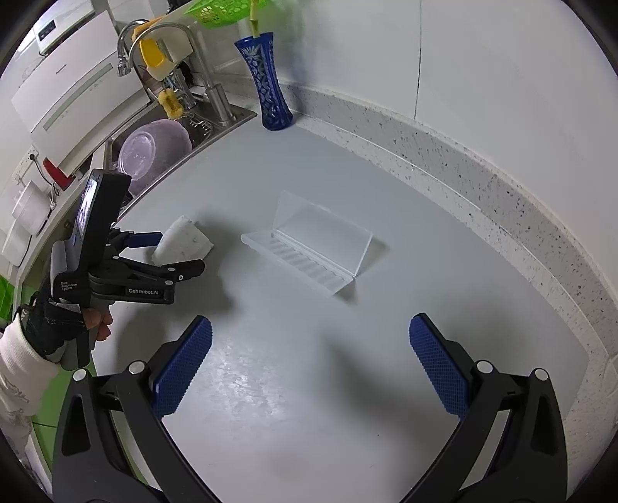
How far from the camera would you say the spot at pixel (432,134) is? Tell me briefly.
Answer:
Roughly 9.0 inches from the viewpoint.
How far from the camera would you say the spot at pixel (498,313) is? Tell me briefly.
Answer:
Roughly 7.0 inches from the viewpoint.
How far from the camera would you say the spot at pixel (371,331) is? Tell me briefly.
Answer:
Roughly 7.8 inches from the viewpoint.
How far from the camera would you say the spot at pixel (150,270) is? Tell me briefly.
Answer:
Roughly 7.3 inches from the viewpoint.
